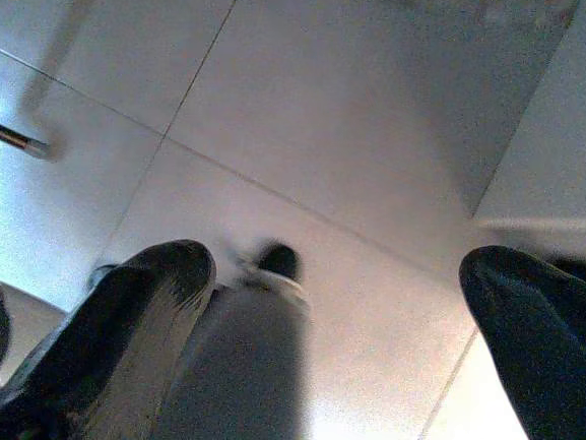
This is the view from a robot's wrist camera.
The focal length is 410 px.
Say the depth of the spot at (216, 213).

Depth: 63.9 centimeters.

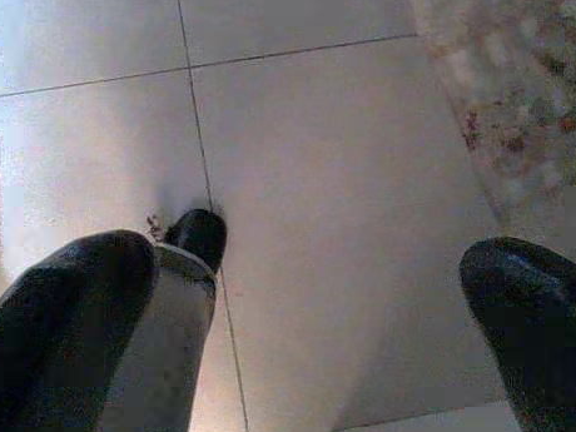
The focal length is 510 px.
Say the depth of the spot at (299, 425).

Depth: 66.2 centimeters.

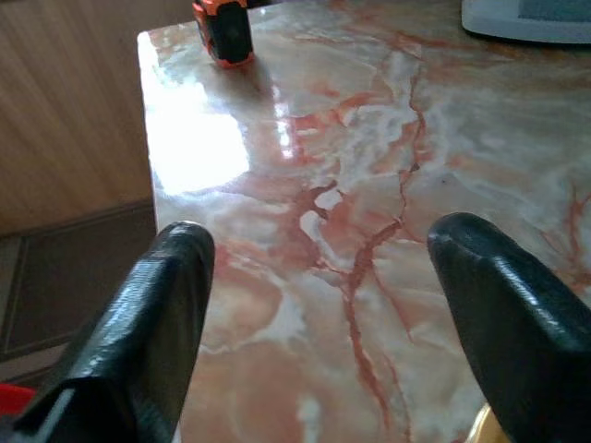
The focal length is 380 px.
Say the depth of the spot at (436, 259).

Depth: 10.0 centimeters.

